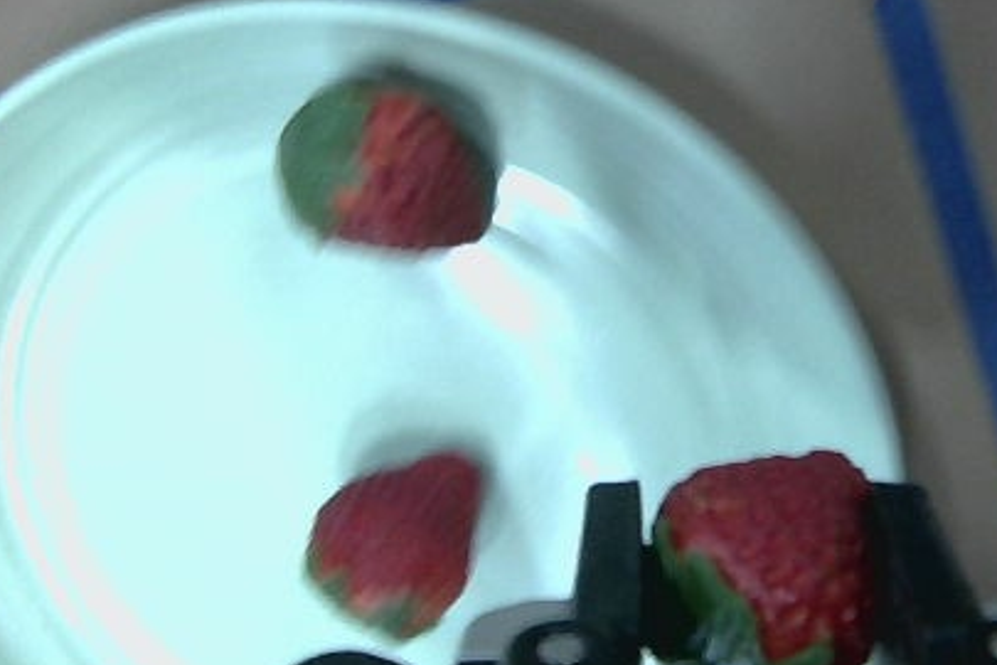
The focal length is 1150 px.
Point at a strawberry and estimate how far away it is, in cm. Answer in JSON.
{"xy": [761, 540], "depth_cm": 13.3}
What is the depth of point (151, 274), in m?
0.23
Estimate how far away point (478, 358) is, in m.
0.23
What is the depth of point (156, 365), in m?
0.23
